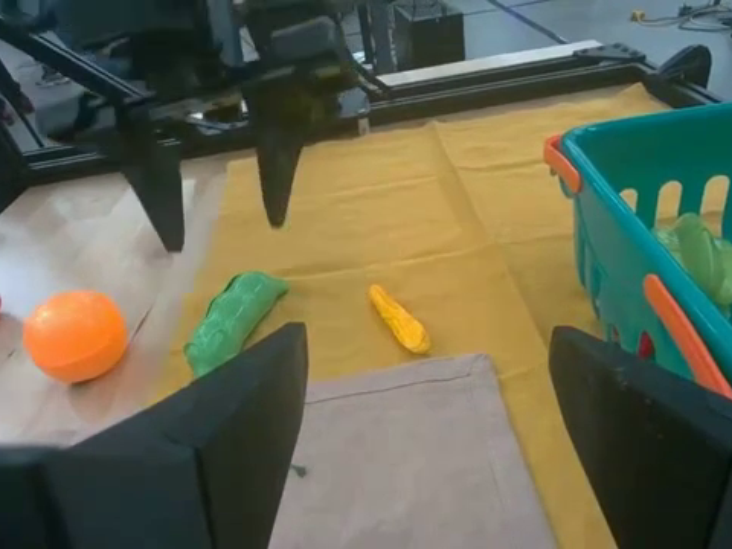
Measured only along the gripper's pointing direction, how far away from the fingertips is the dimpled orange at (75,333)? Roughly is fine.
16 cm more.
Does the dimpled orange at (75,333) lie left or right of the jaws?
That's left.
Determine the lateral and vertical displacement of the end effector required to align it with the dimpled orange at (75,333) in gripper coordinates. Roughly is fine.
You'd move 19 cm to the left and 8 cm down.
